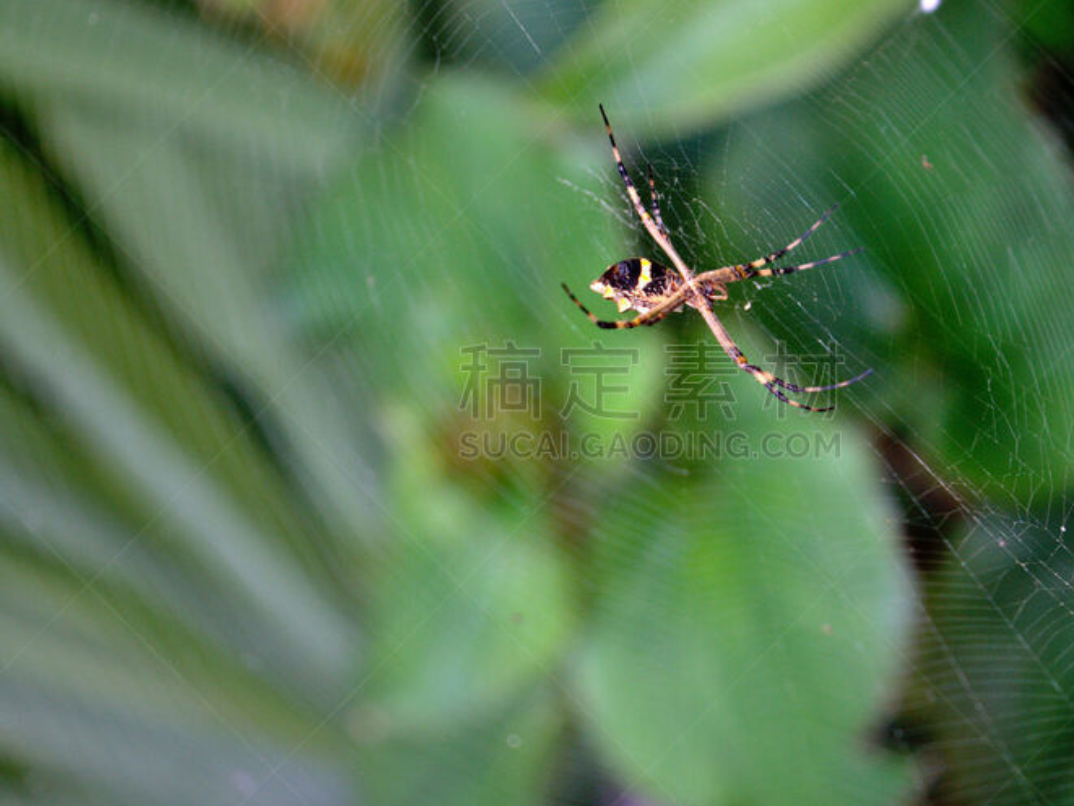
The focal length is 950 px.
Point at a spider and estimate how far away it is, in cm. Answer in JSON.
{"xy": [691, 286], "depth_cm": 11.8}
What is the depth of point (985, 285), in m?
0.10
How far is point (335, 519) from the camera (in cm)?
12.9
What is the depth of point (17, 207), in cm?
12.5
